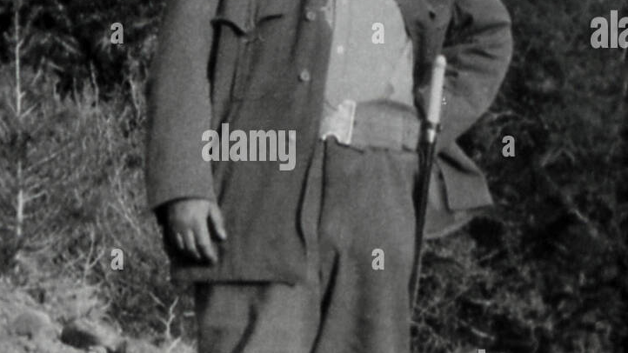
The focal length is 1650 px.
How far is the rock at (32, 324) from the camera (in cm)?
878.9
